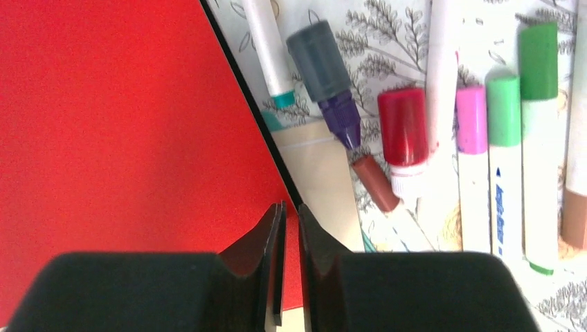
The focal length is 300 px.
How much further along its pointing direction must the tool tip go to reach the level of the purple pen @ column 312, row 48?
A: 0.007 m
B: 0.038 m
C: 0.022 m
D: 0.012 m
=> B
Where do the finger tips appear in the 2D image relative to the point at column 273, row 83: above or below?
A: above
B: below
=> B
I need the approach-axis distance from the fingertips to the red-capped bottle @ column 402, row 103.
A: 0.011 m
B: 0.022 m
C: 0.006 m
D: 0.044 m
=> B
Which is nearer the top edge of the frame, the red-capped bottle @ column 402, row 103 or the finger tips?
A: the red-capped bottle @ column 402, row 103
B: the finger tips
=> A
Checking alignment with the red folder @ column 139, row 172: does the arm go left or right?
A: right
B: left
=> B
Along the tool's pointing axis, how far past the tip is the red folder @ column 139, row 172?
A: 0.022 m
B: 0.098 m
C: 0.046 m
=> A
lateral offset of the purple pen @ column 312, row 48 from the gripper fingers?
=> Right by 0.010 m
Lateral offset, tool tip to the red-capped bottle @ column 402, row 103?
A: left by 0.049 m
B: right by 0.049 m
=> B
